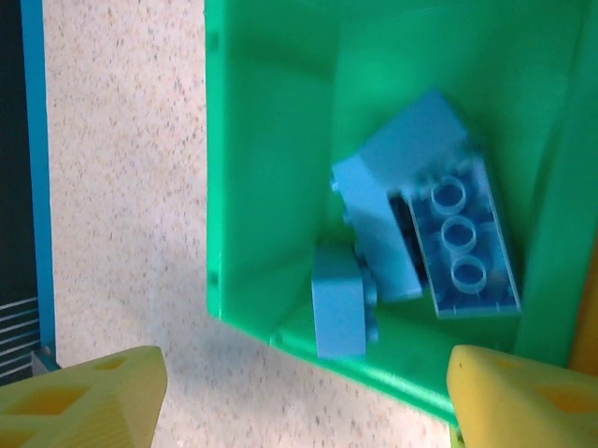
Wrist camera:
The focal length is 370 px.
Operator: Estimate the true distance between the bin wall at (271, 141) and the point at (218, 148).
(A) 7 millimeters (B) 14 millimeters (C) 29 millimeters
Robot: (C) 29 millimeters
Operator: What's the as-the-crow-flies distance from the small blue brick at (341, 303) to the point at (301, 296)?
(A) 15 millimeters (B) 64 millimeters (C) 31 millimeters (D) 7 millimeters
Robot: (B) 64 millimeters
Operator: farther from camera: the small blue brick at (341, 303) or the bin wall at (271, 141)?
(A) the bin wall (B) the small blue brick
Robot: (A) the bin wall
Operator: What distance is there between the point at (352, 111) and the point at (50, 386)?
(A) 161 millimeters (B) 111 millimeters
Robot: (A) 161 millimeters
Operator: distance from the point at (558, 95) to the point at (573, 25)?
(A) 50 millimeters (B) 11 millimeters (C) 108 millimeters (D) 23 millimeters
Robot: (D) 23 millimeters
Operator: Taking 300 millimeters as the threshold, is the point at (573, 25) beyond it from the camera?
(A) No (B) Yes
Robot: (A) No
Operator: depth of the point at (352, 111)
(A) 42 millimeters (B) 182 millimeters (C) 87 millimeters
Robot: (B) 182 millimeters
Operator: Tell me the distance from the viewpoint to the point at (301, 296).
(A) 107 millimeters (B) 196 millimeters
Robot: (B) 196 millimeters
